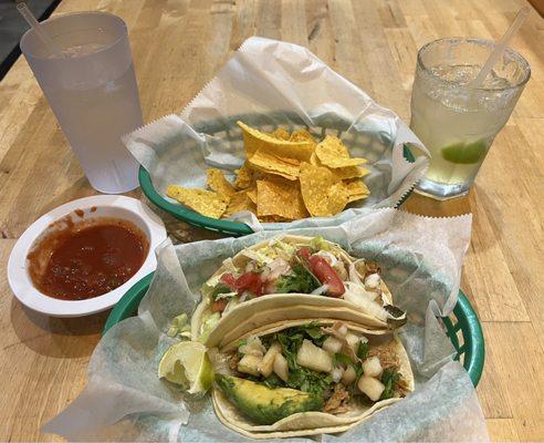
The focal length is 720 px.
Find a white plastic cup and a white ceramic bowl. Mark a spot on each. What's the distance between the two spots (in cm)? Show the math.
White plastic cup: at (91, 92), depth ≈ 55.8 cm
White ceramic bowl: at (98, 210), depth ≈ 55.9 cm
Gap in the image plane ≈ 9.2 cm
Depth gap = 55.9 - 55.8 = 0.1 cm
Straight-line distance = √(gap in the image plane² + depth gap²) = √(9.2² + 0.1²) = 9.2 cm
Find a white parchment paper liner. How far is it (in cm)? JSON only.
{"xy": [271, 105], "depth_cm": 63.8}
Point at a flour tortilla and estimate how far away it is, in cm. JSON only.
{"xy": [282, 299], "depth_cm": 45.7}
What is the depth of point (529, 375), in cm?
48.1
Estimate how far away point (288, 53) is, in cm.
62.7
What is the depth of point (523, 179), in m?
0.614
